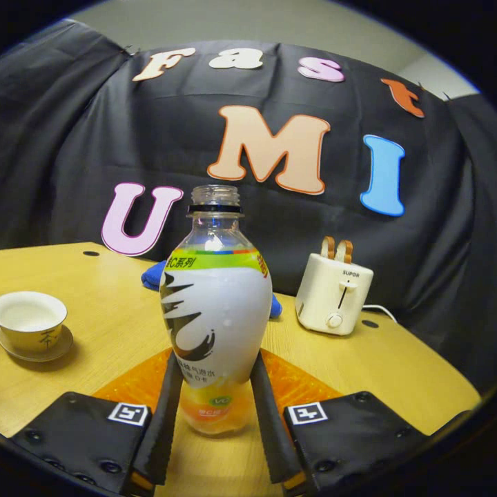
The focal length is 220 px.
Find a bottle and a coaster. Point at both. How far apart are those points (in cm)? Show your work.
Bottle: pixel (215, 285), depth ≈ 10.2 cm
Coaster: pixel (65, 340), depth ≈ 18.0 cm
Difference across the image ≈ 18.7 cm
Depth difference = 18.0 − 10.2 = 7.8 cm
Distance = √(difference across the image² + depth difference²) = √(18.7² + 7.8²) = 20.3 cm
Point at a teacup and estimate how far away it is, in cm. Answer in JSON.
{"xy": [34, 311], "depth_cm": 18.3}
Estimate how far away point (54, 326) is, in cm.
15.7
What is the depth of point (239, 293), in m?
0.104
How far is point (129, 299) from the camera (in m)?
0.417
